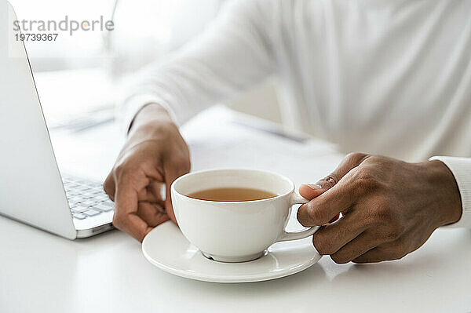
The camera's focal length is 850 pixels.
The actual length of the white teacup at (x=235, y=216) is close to 12.3 centimetres.
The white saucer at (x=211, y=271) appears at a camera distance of 72.3 centimetres.
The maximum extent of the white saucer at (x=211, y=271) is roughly 15.2 centimetres.
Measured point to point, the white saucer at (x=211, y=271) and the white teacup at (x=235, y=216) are 5.3 centimetres apart.
